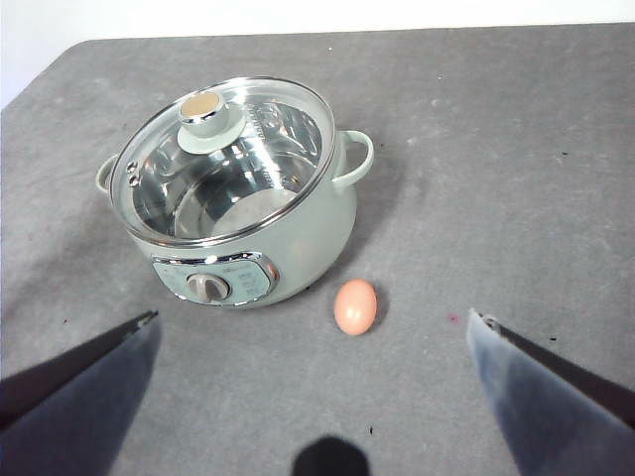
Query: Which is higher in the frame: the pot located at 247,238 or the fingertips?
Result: the pot located at 247,238
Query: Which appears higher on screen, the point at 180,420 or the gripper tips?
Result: the gripper tips
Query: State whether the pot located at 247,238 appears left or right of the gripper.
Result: left
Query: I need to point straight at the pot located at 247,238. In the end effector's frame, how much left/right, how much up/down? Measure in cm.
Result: left by 6.7cm / down by 7.1cm
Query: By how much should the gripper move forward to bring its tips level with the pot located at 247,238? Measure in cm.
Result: around 24.8cm
